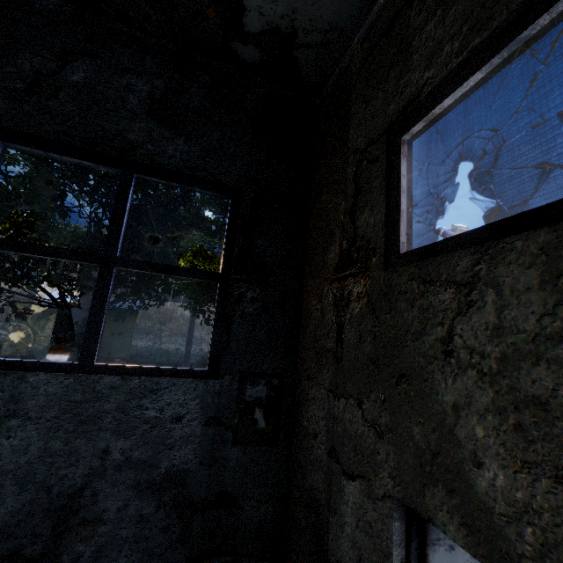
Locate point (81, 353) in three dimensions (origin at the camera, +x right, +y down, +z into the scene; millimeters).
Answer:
(-2109, 756, 2967)

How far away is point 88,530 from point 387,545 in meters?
2.80

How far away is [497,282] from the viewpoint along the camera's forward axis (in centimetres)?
146

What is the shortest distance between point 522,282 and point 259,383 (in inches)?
112

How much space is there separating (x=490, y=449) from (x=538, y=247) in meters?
0.99

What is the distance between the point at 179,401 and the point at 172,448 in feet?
1.58

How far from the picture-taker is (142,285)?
749cm

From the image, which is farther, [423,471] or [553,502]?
[423,471]

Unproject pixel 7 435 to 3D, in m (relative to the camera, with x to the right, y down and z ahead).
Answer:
(-2.57, 1.45, 2.64)

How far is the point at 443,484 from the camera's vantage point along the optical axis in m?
1.57

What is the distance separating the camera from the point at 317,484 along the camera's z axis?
9.23 ft

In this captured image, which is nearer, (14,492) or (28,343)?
(14,492)

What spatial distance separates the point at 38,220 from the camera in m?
7.00

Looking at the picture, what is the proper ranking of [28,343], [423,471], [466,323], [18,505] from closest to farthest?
[466,323]
[423,471]
[18,505]
[28,343]

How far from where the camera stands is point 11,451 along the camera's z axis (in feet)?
8.65

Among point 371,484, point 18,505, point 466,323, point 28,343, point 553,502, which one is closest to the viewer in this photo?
point 553,502

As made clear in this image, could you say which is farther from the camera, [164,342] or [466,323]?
[164,342]

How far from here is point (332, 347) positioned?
294 cm

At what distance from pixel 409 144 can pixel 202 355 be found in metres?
24.8

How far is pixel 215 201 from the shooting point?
30.8 ft

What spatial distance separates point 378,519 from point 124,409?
2572mm

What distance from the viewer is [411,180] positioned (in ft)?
7.88

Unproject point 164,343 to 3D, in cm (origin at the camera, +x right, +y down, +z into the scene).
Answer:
(-986, 525, 2381)
